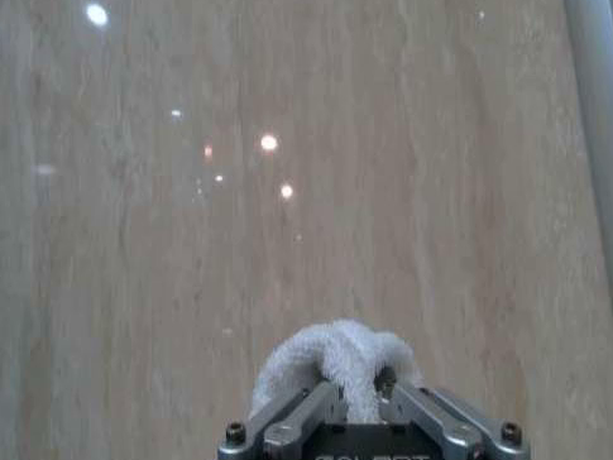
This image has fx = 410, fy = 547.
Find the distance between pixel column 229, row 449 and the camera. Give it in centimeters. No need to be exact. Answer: That's 12 cm.
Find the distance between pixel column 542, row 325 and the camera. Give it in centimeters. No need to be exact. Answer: That's 25 cm.
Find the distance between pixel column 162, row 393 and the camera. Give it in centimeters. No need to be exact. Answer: That's 28 cm.
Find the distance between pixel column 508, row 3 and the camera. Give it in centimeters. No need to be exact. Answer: That's 29 cm.
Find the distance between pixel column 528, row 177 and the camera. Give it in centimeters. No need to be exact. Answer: That's 27 cm.
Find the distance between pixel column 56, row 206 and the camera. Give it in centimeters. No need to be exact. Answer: That's 31 cm.
